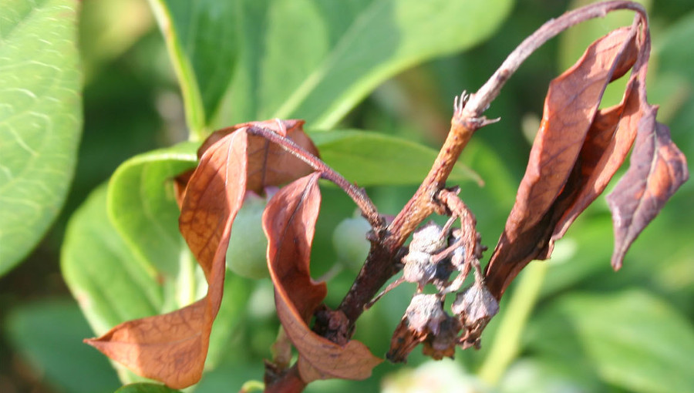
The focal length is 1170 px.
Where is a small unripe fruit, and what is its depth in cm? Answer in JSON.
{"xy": [249, 240], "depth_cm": 13.5}
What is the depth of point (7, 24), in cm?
12.9
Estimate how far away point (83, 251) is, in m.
0.194
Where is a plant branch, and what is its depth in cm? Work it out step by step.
Pixel: (325, 174)
Edge pixels: (252, 126), (383, 220)
Size in pixels = √((383 - 252)² + (220 - 126)²) = 161 px
True size ≈ 1.7 cm
Depth = focal length × true size / size in pixels = 1170 × 1.7 / 161 = 12.4 cm
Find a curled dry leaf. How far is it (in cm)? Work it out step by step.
Pixel: (571, 154)
Edge pixels: (496, 297), (635, 25)
Size in pixels = √((635 - 496)² + (297 - 25)²) = 305 px
True size ≈ 3.2 cm
Depth = focal length × true size / size in pixels = 1170 × 3.2 / 305 = 12.3 cm
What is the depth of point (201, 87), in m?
0.177
